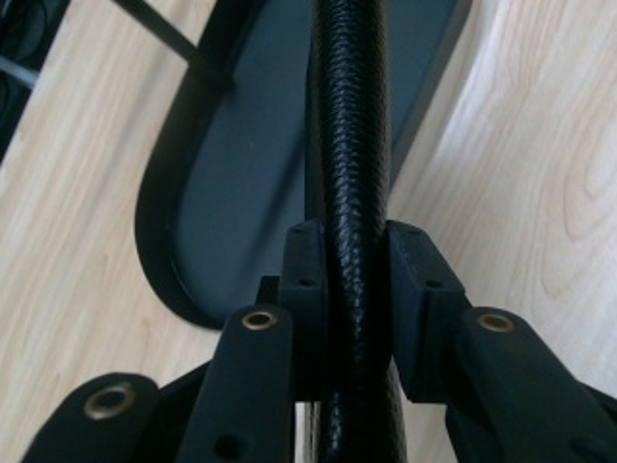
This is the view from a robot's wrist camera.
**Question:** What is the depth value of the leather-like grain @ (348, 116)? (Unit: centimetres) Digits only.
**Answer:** 10.1

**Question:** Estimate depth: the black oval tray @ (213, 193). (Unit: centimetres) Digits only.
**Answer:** 28.8

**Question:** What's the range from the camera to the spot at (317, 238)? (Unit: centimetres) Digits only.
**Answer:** 10.0

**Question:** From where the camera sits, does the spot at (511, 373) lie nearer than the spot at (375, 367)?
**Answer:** Yes

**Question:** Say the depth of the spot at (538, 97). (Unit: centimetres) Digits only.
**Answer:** 21.4

